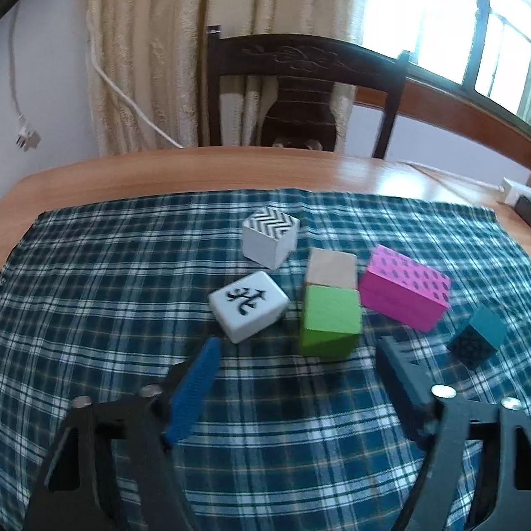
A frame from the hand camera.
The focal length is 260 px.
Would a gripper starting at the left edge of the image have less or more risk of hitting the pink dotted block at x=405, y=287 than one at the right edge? less
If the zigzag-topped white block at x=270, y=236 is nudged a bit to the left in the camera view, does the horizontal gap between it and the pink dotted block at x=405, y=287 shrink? no
